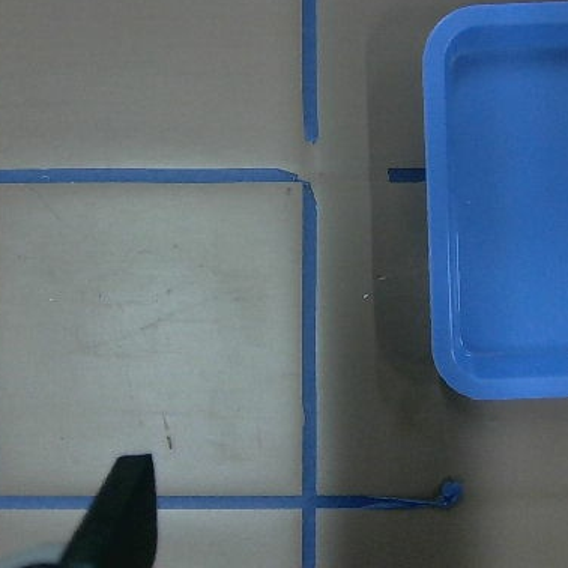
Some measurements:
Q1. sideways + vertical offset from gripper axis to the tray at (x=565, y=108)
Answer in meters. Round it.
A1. 0.16 right / 0.09 up

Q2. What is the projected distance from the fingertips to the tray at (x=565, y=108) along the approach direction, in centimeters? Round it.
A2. 35

